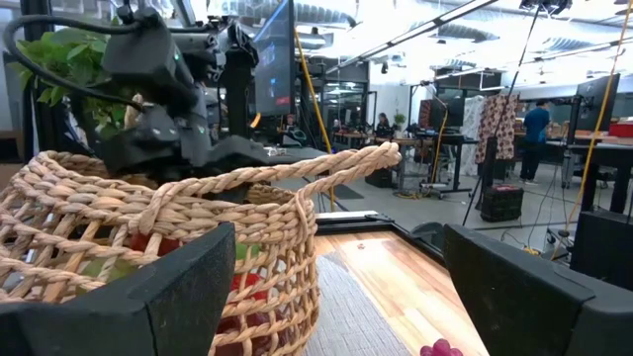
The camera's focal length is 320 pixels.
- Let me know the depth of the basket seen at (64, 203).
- Approximately 20.4 cm
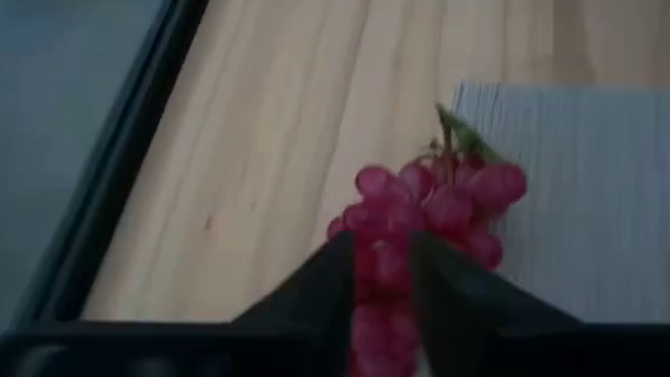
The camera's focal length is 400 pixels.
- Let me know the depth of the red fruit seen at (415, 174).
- Approximately 16.6 cm
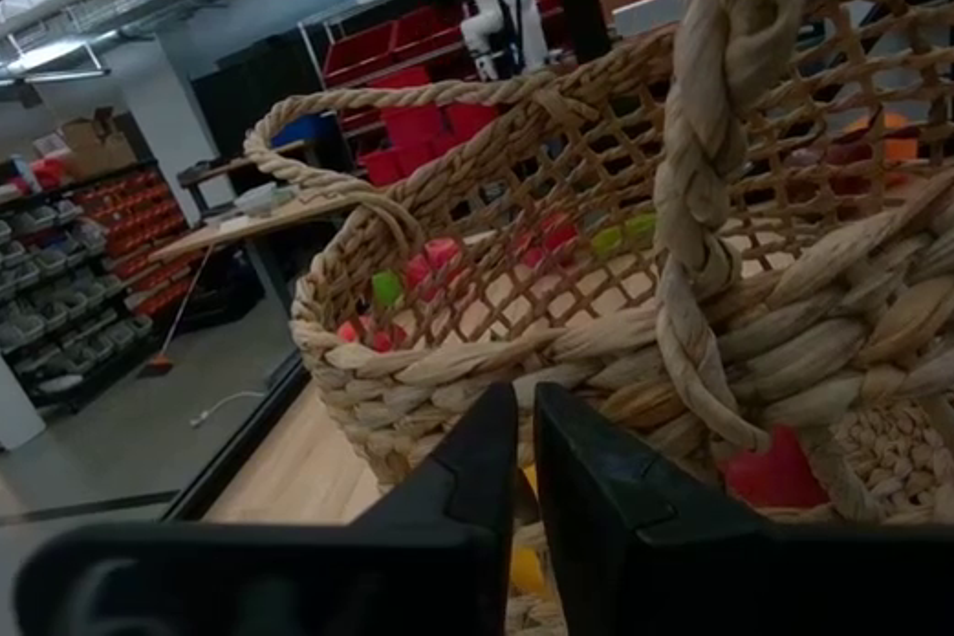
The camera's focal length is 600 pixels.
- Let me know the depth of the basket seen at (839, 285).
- Approximately 9.6 cm
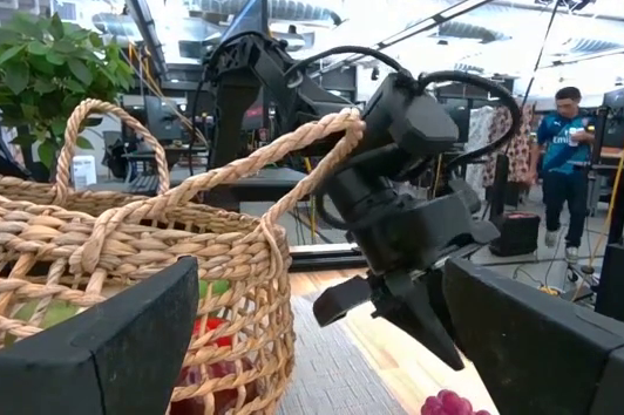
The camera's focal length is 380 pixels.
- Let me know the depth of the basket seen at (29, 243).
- Approximately 19.0 cm
